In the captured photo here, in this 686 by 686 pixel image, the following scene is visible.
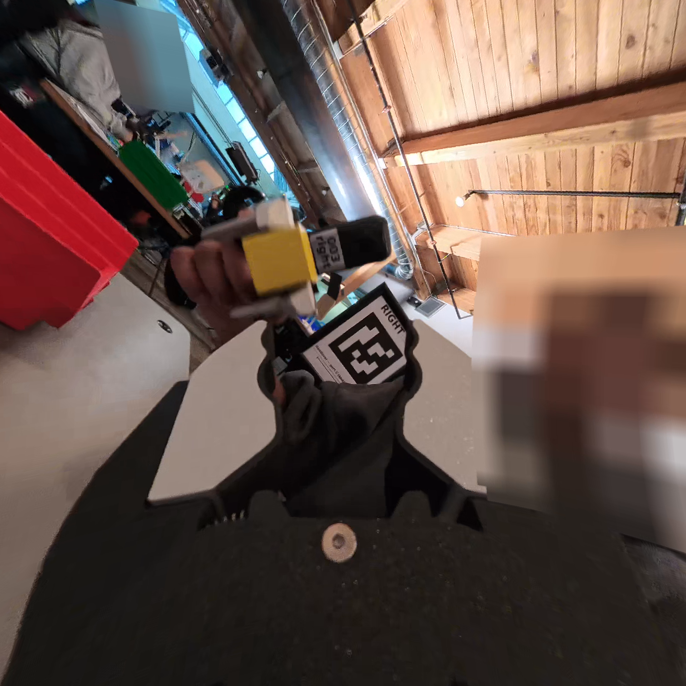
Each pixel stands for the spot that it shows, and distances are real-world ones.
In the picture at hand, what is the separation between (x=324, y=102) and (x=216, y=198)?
2.850m

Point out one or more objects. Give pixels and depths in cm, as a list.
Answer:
- yellow cube (279, 264): 14.9 cm
- red bin (47, 238): 25.1 cm

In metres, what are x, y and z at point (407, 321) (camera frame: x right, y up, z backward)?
(0.174, 0.058, -0.782)

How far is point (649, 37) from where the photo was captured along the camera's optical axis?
165.7 centimetres

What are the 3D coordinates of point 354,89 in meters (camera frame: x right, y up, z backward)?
(0.149, 3.161, -3.588)

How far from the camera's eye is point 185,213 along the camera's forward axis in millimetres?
1515

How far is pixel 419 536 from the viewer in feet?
0.163

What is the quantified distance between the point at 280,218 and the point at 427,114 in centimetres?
417.2

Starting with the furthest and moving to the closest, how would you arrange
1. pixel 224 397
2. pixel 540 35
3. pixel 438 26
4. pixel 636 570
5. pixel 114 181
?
pixel 438 26 → pixel 540 35 → pixel 114 181 → pixel 636 570 → pixel 224 397

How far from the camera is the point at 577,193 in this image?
96.76 inches

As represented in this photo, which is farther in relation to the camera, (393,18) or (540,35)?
(393,18)

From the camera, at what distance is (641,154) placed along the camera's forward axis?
6.656 feet

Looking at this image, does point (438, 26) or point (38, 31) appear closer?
point (38, 31)

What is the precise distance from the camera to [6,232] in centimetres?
24.1

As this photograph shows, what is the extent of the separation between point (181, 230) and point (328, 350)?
4.022ft

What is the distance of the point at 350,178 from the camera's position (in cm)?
409.8

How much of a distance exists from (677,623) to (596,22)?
300.7 cm

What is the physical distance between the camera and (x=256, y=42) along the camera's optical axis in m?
3.168
